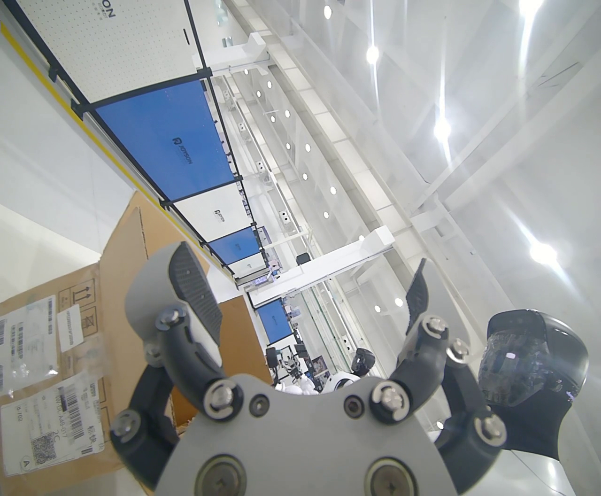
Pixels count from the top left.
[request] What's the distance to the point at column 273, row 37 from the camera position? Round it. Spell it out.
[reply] Twenty-one feet
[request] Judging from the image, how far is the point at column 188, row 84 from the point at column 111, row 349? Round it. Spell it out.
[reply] Eight feet
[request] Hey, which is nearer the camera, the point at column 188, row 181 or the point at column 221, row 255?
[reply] The point at column 188, row 181
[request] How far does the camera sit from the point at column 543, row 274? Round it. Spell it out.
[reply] Eleven feet
